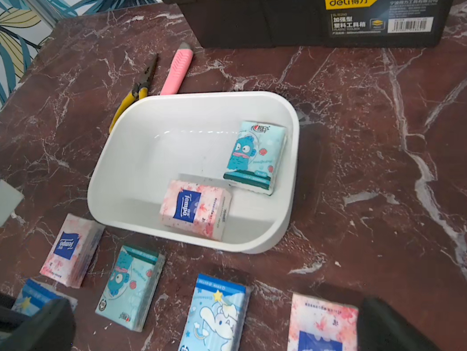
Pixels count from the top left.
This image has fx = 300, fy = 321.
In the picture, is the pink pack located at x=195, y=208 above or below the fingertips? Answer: above
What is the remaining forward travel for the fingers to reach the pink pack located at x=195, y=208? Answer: around 20.8 centimeters
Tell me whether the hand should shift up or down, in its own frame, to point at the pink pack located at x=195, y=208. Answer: down
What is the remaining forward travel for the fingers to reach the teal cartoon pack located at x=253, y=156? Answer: around 23.5 centimeters
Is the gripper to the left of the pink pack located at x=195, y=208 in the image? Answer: nope
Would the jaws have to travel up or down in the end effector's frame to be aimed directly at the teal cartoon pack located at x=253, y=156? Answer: down
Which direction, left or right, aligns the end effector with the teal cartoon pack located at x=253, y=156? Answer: right
